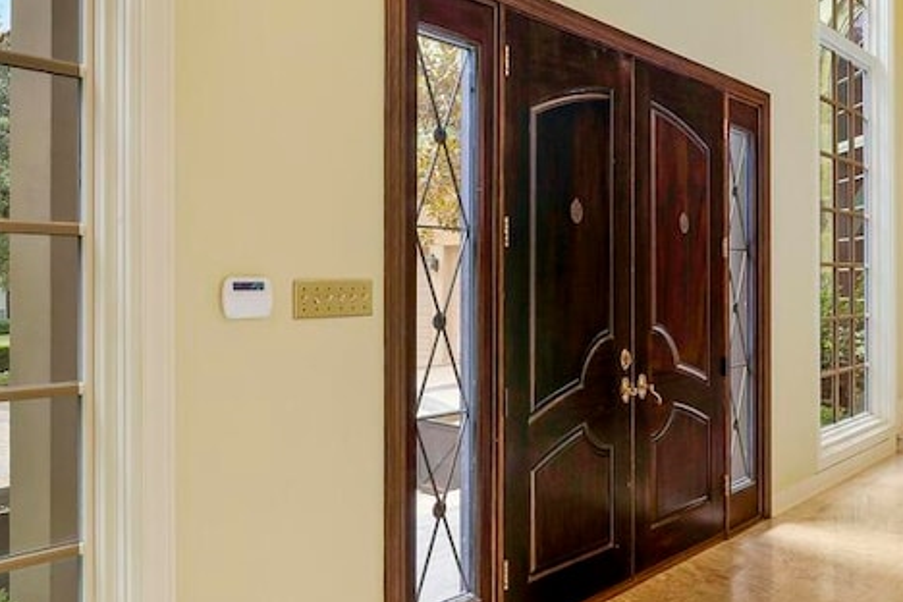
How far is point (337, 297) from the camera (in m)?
2.44
